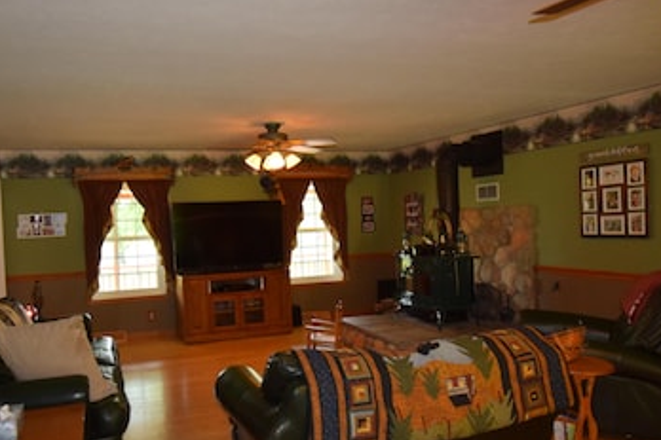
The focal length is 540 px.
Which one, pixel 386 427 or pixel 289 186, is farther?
pixel 289 186

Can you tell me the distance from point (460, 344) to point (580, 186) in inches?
142

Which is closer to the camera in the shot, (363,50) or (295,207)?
(363,50)

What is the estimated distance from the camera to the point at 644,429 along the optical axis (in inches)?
146

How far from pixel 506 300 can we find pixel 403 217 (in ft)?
7.04

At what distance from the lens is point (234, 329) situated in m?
6.67

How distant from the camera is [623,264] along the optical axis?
533cm

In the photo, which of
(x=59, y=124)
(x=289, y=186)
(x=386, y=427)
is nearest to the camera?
(x=386, y=427)

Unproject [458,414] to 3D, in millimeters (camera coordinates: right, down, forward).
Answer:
(570, 894, 2533)

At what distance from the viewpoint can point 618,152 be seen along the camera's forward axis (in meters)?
5.33

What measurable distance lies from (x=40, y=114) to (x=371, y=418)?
12.7ft

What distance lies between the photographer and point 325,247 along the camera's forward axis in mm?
8074

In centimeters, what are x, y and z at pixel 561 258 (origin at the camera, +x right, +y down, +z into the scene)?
(231, 41, 590)

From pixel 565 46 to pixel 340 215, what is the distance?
4.60 metres

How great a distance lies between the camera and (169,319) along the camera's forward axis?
690 centimetres

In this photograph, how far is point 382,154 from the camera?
8255 mm

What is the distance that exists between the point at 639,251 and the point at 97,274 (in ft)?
19.0

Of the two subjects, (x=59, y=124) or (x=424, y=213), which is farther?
(x=424, y=213)

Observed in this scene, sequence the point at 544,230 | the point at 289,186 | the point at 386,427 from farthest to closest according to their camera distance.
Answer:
the point at 289,186 → the point at 544,230 → the point at 386,427

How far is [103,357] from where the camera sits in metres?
4.01

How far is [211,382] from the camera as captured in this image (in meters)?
4.92

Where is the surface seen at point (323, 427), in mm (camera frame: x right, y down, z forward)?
(-36, 877, 2248)

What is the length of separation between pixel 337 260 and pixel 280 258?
3.84ft
